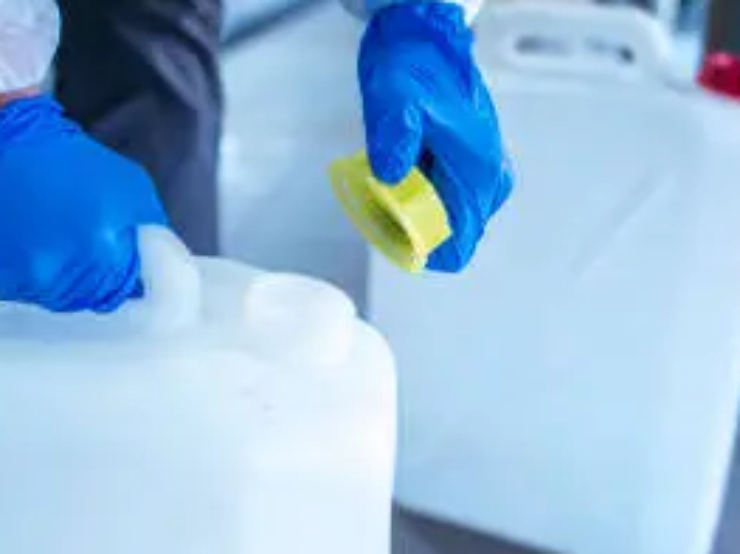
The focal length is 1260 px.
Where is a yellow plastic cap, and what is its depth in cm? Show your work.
Position in the image: (392, 212)
Edge pixels: (333, 164), (434, 248)
Size in pixels = √((434 − 333)² + (248 − 164)²) = 131 px
Physical size ≈ 6.5 cm
Depth = focal length × physical size / size in pixels = 1260 × 6.5 / 131 = 62.5 cm
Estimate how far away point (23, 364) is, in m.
0.543
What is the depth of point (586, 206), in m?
0.898
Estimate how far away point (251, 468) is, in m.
0.527
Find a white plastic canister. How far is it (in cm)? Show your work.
Position in the image: (595, 296)
Edge pixels: (544, 549), (645, 15)
Size in pixels = √((645 − 544)² + (549 − 15)²) = 543 px
Physical size ≈ 40.0 cm
Depth = focal length × physical size / size in pixels = 1260 × 40.0 / 543 = 92.8 cm
